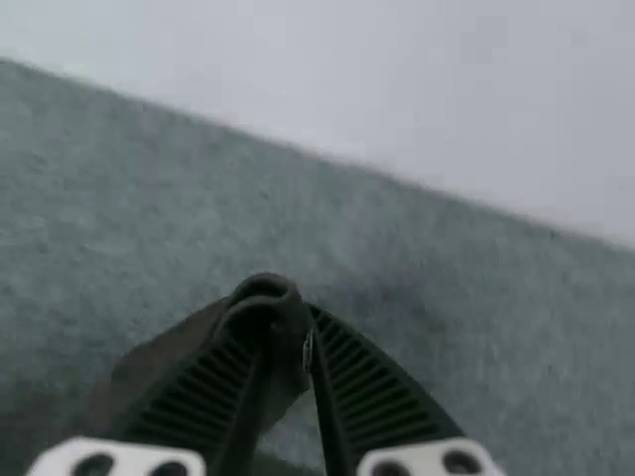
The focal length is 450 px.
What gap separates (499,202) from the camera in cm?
48.0

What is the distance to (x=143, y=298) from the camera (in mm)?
347

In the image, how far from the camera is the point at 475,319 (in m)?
0.411

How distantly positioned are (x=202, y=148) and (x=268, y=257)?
0.126m

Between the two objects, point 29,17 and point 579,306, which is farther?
point 579,306

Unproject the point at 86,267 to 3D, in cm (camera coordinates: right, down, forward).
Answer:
(-18.6, 2.2, 34.7)

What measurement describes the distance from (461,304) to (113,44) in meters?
0.393

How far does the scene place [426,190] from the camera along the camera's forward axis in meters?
0.466

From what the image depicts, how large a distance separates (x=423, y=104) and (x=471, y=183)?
116 millimetres

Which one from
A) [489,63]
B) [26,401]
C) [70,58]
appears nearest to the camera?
[26,401]

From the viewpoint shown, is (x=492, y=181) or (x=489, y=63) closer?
(x=489, y=63)

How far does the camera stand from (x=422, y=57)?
36.0 centimetres

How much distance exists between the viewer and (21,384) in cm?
30.3

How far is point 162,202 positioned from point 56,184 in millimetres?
84

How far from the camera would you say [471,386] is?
0.381m

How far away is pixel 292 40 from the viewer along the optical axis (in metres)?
0.367

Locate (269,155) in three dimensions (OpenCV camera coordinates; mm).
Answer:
(-56, -82, 438)

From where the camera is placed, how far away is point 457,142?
432 millimetres

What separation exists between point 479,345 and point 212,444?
361mm

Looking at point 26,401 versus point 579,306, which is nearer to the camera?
point 26,401

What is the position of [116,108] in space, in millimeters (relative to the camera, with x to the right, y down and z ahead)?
(-197, -122, 420)

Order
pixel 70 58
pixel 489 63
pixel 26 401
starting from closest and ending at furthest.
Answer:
pixel 26 401, pixel 489 63, pixel 70 58

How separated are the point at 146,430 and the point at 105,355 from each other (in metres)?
0.279
